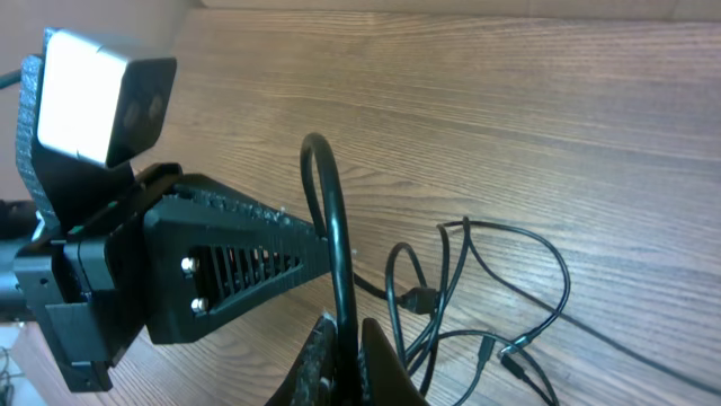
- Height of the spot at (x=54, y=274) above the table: 14.0 in
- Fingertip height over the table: 13.1 in
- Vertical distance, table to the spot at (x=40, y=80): 14.8 in
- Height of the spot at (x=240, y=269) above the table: 11.6 in
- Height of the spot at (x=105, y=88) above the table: 14.4 in
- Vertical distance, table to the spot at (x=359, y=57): 0.0 in
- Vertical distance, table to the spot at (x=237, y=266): 11.6 in
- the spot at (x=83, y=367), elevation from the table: 13.0 in
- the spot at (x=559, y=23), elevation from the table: 0.0 in
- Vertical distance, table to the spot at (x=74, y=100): 14.5 in
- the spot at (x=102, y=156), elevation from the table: 14.0 in
